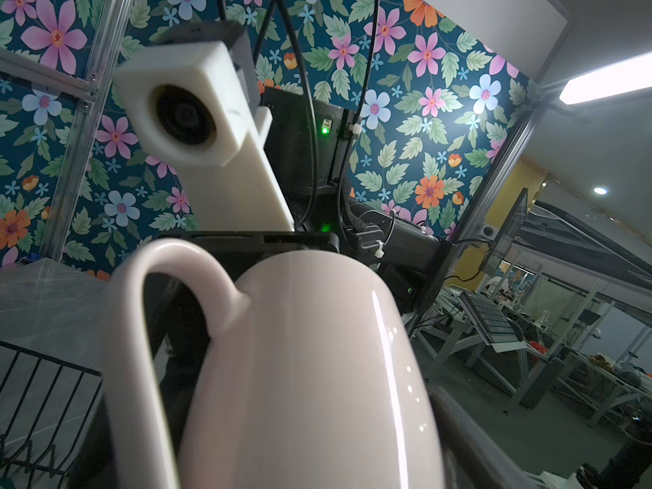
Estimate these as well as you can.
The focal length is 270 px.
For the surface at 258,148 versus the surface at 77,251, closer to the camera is the surface at 258,148.
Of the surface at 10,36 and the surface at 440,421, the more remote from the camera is the surface at 10,36.
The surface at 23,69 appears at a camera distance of 472 millimetres.
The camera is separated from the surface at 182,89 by 85 millimetres.
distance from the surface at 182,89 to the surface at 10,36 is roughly 687 millimetres
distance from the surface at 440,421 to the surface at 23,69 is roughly 774 millimetres
